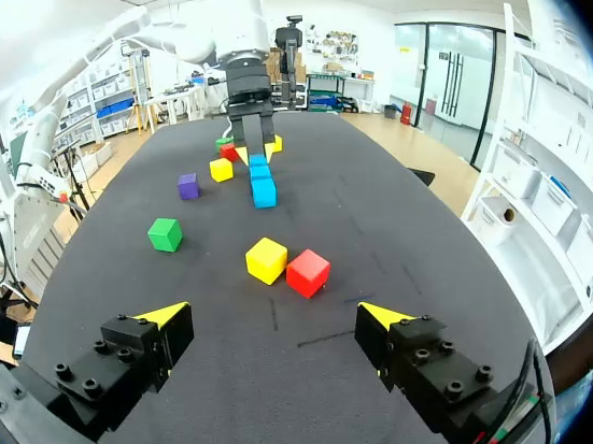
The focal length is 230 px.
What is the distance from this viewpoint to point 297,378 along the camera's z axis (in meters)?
0.153

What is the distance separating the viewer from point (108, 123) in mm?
3029

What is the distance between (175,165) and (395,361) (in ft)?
1.656

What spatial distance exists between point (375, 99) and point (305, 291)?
5619 mm

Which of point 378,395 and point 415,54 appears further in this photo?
point 415,54

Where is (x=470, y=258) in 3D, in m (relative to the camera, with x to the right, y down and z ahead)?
(0.261, 0.052, 0.263)

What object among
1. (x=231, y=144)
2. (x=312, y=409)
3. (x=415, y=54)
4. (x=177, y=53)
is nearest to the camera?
(x=312, y=409)

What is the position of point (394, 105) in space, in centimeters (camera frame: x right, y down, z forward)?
(224.1, -261.7, 431.6)

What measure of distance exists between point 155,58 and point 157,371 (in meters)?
4.583

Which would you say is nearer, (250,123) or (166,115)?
(250,123)

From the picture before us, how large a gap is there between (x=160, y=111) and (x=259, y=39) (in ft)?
13.404

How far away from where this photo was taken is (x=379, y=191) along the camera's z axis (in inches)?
14.87

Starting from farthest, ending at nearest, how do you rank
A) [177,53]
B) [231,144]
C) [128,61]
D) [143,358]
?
[128,61] → [231,144] → [177,53] → [143,358]

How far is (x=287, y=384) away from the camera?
14.9cm

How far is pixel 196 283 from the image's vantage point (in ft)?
0.718

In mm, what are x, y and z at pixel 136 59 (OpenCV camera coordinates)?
(-2779, -2952, 2486)

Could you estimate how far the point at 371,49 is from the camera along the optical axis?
3.844 meters

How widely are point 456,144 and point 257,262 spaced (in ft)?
14.258

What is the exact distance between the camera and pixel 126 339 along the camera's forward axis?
0.168ft

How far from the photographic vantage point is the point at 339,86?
4.176 m

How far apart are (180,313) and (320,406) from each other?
13.5 centimetres

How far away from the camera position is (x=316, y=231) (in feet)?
0.958

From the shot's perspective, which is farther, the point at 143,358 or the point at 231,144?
the point at 231,144
